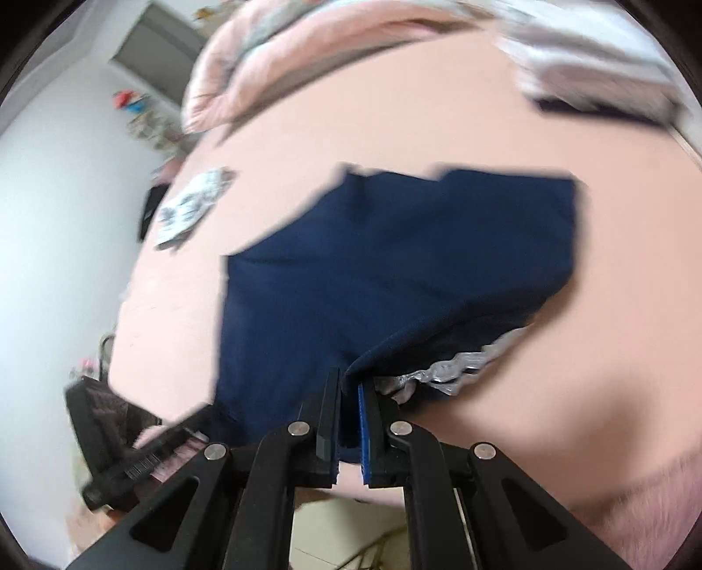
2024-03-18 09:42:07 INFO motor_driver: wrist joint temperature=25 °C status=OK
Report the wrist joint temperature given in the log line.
25 °C

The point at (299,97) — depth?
about 23.0 inches

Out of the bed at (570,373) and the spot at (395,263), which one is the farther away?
the spot at (395,263)

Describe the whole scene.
A black gripper is pinching a dark navy piece of fabric that is spread over a pale pink, bed-like surface. A rumpled pink cover lies at the far end, with a stack of folded fabric at the far right and a small patterned cloth to the left. A pale wall runs along the left side.

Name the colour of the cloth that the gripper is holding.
Dark navy blue

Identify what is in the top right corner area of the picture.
A stack of folded fabric

